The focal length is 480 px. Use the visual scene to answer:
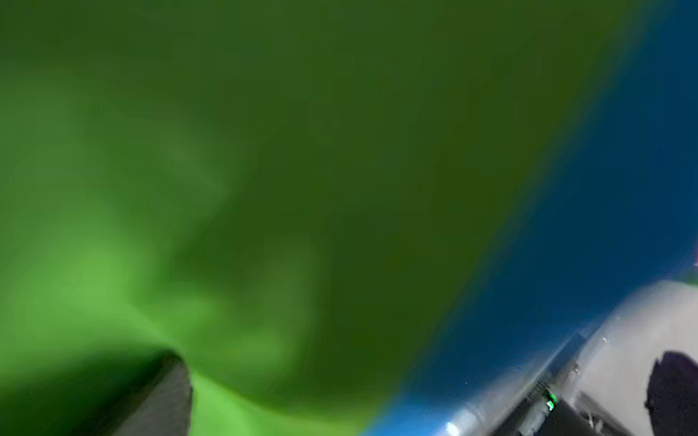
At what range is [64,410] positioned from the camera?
0.093 metres

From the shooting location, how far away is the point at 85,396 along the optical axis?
0.094 meters

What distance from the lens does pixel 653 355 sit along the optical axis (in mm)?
661

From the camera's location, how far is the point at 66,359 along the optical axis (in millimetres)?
88

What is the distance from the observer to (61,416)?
94 mm

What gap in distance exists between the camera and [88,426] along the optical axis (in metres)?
0.085

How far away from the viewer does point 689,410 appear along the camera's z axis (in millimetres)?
79

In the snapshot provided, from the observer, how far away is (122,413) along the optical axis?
0.295 feet
